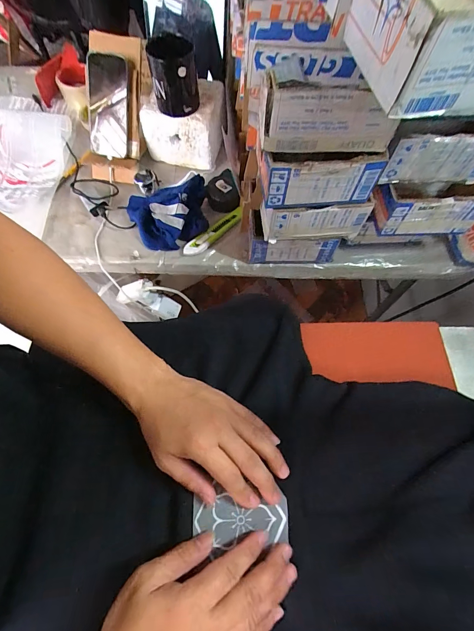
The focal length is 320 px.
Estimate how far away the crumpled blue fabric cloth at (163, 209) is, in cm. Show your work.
Edge pixels: (128, 215), (205, 189)
Physical size across the view: about 15.6 cm
Size in pixels = sqrt((205 - 128)^2 + (215 - 189)^2) = 81 px
Depth = focal length * physical size / size in pixels = 320 * 15.6 / 81 = 61.6 cm
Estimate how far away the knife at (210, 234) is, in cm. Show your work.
Edge pixels: (183, 254), (242, 212)
Physical size across the view: about 13.9 cm
Size in pixels = sqrt((242 - 183)^2 + (254 - 212)^2) = 72 px
Depth = focal length * physical size / size in pixels = 320 * 13.9 / 72 = 61.8 cm
